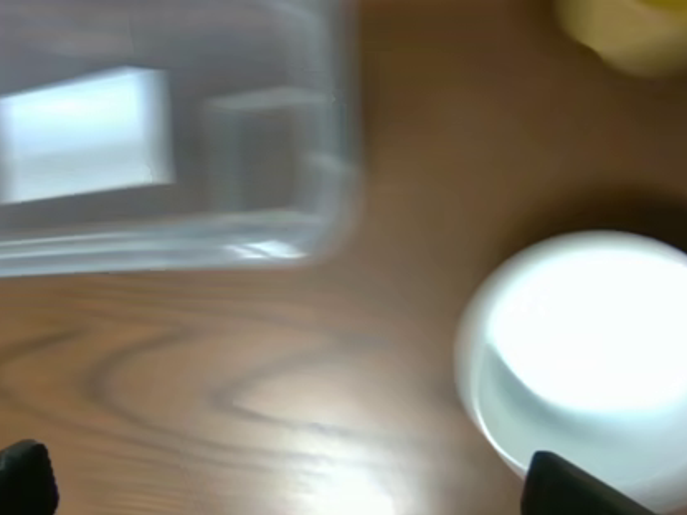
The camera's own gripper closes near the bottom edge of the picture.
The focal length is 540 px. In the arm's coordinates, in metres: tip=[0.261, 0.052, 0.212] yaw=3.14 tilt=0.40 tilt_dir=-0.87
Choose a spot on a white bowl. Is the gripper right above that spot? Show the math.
White bowl: at (616, 363)
Spot straight below the gripper: (385, 309)
Error right in the image ≈ 0.121 m
Error up in the image ≈ -0.024 m
Image right, in the arm's axes = (cos(yaw), sin(yaw)) = (cos(3.14), sin(3.14)) = (-1.000, 0.002)
Image up, in the arm's axes = (-sin(yaw), cos(yaw)) = (-0.002, -1.000)
Move = error right · image right + error up · image up = 0.121 · (-1.000, 0.002) + (-0.024) · (-0.002, -1.000) = (-0.121, 0.024) m
Target = tip + move = (0.261, 0.052) + (-0.121, 0.024) = (0.140, 0.076) m
Distance to move = √((-0.121)² + 0.024²) = 0.123 m
Lined up (within 0.02 m)? 0.123 ≥ 0.02, so no
